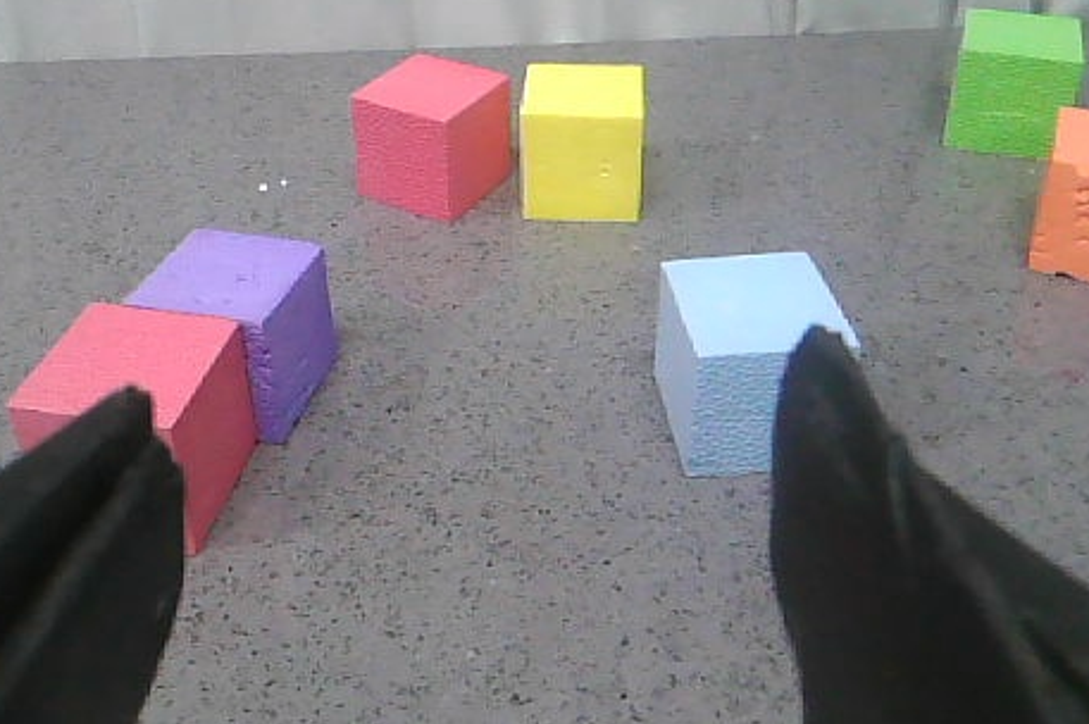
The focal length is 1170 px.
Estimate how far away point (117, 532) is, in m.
0.094
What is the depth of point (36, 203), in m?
0.632
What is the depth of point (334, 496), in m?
0.441
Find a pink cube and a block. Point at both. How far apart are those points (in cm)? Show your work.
Pink cube: pixel (175, 356), depth ≈ 41.7 cm
Block: pixel (735, 313), depth ≈ 43.4 cm
Offset across the image ≈ 20.3 cm
Depth offset = 43.4 - 41.7 = 1.7 cm
Distance = √(offset across the image² + depth offset²) = √(20.3² + 1.7²) = 20.4 cm
